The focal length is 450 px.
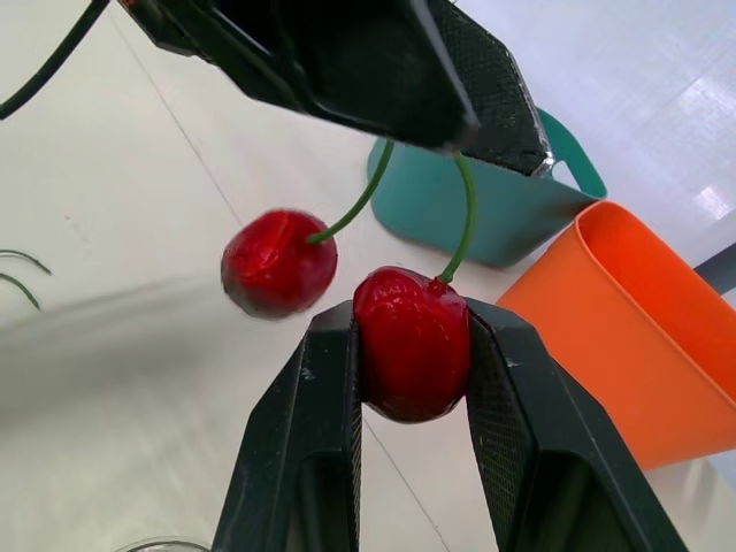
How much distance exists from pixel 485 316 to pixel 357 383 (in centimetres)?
2.7

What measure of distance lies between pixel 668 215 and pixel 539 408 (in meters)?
0.733

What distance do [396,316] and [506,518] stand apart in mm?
35

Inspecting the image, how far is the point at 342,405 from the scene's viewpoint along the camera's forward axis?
0.062m

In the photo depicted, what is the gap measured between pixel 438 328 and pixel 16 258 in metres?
0.334

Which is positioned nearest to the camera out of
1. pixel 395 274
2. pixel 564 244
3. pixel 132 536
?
pixel 395 274

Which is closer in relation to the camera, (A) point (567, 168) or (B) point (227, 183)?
(B) point (227, 183)

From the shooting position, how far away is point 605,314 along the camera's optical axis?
1.298 feet

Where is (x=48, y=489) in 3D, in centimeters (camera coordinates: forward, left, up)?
(23.7, 17.2, -11.4)

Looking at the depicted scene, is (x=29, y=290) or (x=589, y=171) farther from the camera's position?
(x=589, y=171)

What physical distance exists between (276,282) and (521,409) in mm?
61

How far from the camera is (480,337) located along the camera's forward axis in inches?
3.07

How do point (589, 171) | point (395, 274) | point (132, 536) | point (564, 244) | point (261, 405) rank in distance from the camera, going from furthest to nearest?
point (589, 171) > point (564, 244) > point (132, 536) > point (395, 274) > point (261, 405)

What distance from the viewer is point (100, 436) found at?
0.263 metres

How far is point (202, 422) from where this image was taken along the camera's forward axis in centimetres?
29.6

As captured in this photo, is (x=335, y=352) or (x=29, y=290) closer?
(x=335, y=352)

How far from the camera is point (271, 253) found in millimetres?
100

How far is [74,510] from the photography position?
237 millimetres

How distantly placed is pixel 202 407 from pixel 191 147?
272mm

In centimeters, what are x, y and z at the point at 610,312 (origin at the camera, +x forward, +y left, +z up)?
(39.3, -21.0, -3.1)

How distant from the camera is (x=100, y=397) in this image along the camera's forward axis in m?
0.275

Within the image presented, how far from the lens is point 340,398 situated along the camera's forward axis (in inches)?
2.49

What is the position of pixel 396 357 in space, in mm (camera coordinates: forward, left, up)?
(79, -4, -14)
